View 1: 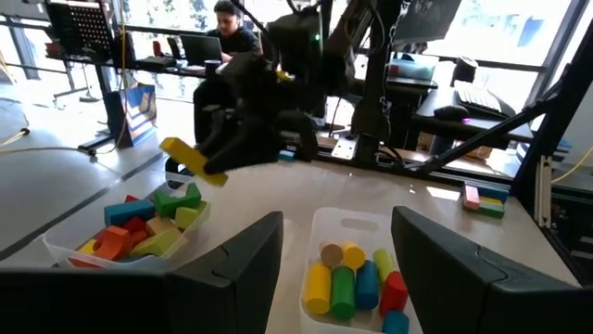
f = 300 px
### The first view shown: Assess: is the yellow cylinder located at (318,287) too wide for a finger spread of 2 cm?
Yes.

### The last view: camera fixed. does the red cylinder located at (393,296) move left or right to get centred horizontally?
Left.

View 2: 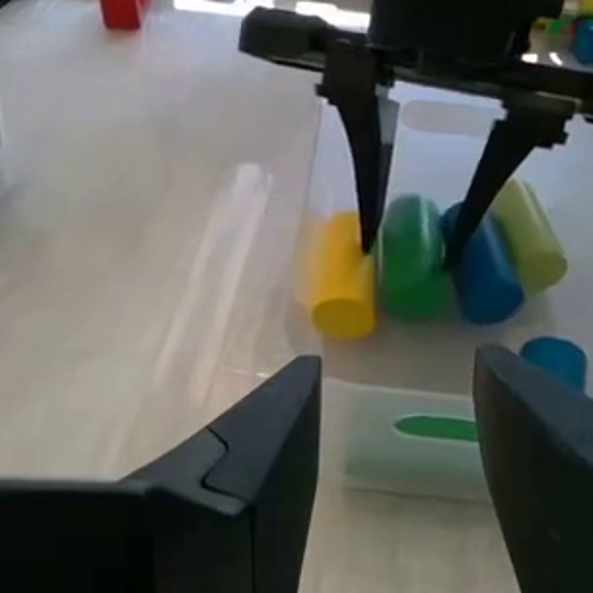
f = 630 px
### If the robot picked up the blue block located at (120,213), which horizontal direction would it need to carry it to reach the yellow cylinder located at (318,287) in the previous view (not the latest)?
Right.

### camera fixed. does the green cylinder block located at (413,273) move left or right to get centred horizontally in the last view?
Left.

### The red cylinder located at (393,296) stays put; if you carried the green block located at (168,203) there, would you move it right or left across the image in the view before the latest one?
Right.

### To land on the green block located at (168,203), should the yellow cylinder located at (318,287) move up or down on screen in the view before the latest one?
Up.

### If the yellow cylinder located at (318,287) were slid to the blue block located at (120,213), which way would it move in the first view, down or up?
Up.

